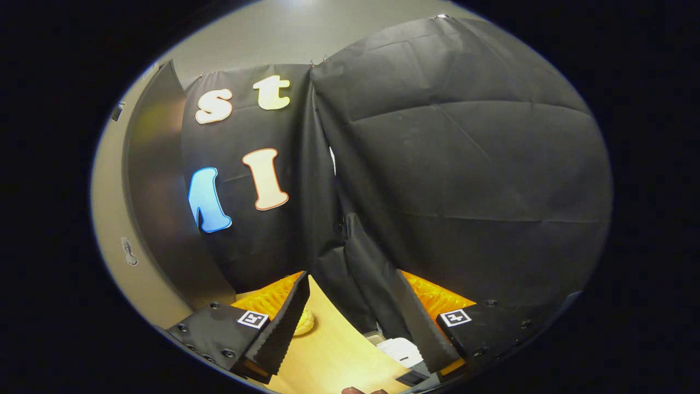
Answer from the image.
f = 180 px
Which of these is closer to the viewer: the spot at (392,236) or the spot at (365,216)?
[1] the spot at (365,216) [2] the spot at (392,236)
2
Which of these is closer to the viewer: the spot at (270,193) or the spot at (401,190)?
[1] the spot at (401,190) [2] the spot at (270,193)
1
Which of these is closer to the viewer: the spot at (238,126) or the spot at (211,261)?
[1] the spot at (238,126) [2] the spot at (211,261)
2
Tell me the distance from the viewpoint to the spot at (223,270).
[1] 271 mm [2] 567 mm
2
